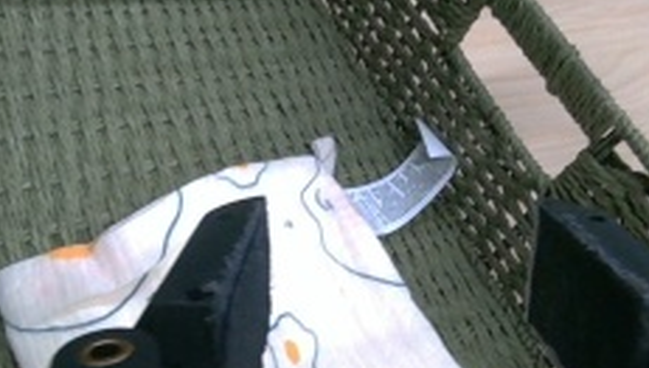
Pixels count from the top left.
(1) Of the cloth seen at (344, 293) and the point at (279, 96), which is a longer way from the camera?
Solution: The point at (279, 96).
(2) How much distance separates the camera from the point at (434, 136)?
Solution: 31 cm.
(3) What's the z-distance of the point at (144, 51) from the camera?
Solution: 33 cm.
